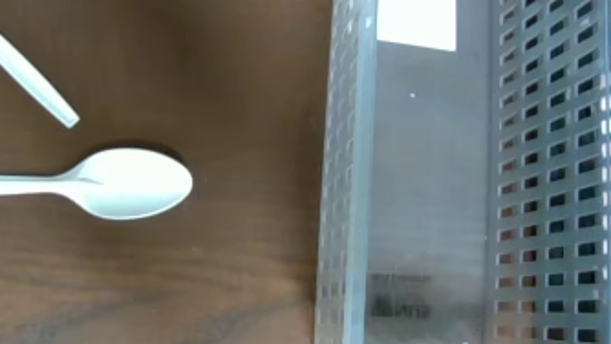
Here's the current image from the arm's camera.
Q1. Which would the camera see as farther away: the surface at <359, 306> or the surface at <64, 139>?
A1. The surface at <64, 139>

Q2. For the surface at <359, 242> and the surface at <119, 46>, whose distance to the camera is larger?
A2. The surface at <119, 46>

Q3. distance from camera to the surface at <491, 41>? [mm]
A3. 392 millimeters

